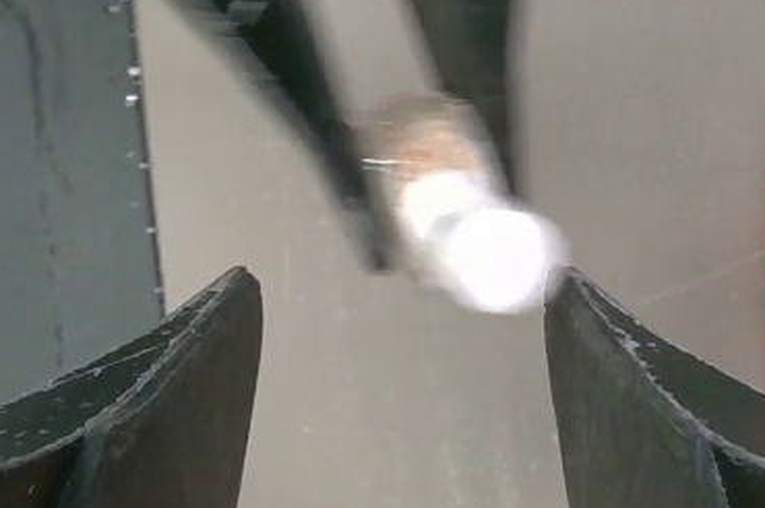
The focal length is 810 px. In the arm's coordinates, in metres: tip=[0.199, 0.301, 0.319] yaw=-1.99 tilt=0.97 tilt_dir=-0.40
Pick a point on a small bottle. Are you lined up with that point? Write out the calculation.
Small bottle: pixel (476, 244)
Where the gripper would land if lowered straight down: (420, 266)
Offset right in the image ≈ 0.011 m
Offset up in the image ≈ 0.008 m
Image right, in the arm's axes = (cos(yaw), sin(yaw)) = (cos(-1.99), sin(-1.99)) = (-0.407, -0.913)
Image up, in the arm's axes = (-sin(yaw), cos(yaw)) = (0.913, -0.407)
Move = offset right × image right + offset up × image up = 0.011 × (-0.407, -0.913) + 0.008 × (0.913, -0.407) = (0.003, -0.013) m
New position = tip + move = (0.199, 0.301) + (0.003, -0.013) = (0.202, 0.288) m
Length of the move = √(0.003² + (-0.013)²) = 0.013 m
Lined up (within 0.02 m)? 0.013 < 0.02, so yes
